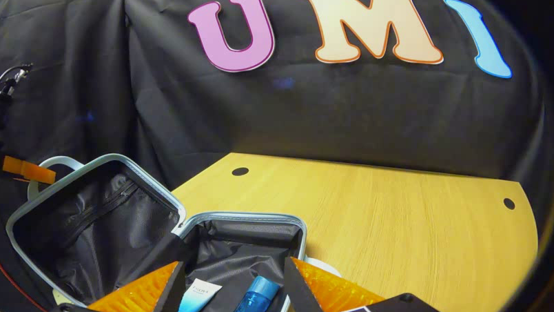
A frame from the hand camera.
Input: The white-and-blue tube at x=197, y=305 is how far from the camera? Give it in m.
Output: That's 0.246 m.
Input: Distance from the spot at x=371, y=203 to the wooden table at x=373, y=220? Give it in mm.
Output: They're about 65 mm apart.
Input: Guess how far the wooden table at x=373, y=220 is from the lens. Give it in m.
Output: It's 0.435 m away.
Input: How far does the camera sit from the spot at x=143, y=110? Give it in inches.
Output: About 32.2 in from the camera.
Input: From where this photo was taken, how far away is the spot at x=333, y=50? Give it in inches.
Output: The camera is 20.8 in from the spot at x=333, y=50.
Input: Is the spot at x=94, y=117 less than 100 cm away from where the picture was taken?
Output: Yes
